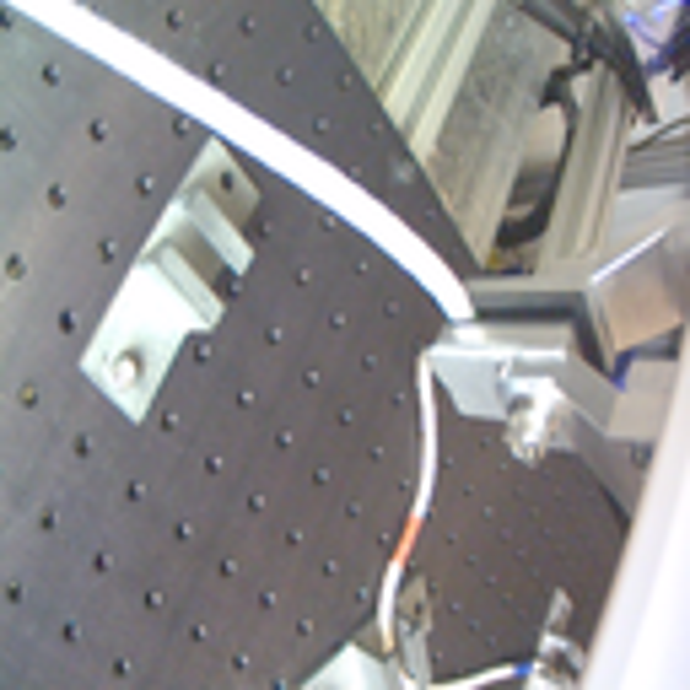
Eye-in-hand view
Question: What is the depth value of the point at (590, 245)? [centimetres] Just the number.
Answer: 46.3

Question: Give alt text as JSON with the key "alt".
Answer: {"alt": "A white cable and metal fittings over a dark surface dotted with holes"}

Question: Give me the range from the camera to the tilted clip @ (417, 633). [centimetres] Just the number.
Answer: 27.5

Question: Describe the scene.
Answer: A dark board with rows of holes fills most of the view, with a pale metal bracket on it. A white cable runs from the upper left to a metal fitting on the right, and a thinner one with an orange band hangs below it. Metal framing and dark cables are visible in the upper right.

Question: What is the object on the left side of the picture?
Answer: It is a pale metal bracket with two raised prongs and a bolt at its lower end.

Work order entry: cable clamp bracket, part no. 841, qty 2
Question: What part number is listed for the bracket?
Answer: The listed part number is 841.

